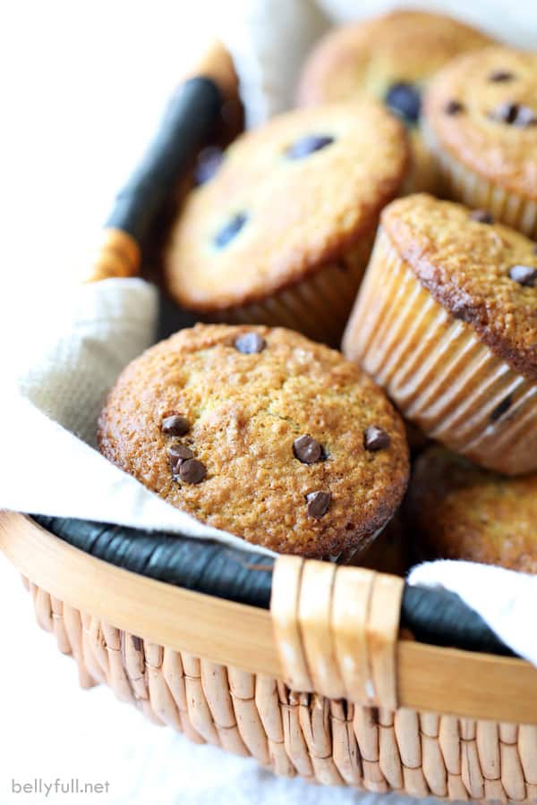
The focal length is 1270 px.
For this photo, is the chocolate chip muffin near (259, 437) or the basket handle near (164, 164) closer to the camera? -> chocolate chip muffin
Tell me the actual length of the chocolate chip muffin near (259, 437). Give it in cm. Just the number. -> 7.1
